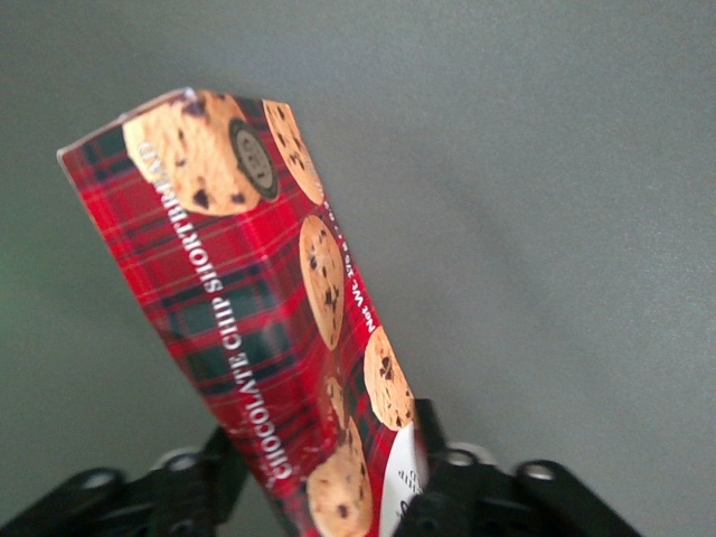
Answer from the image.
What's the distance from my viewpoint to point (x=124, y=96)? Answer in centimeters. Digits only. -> 16.7
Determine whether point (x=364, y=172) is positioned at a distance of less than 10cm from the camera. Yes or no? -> No
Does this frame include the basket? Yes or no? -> No
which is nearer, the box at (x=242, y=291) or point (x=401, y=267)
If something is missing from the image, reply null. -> box at (x=242, y=291)
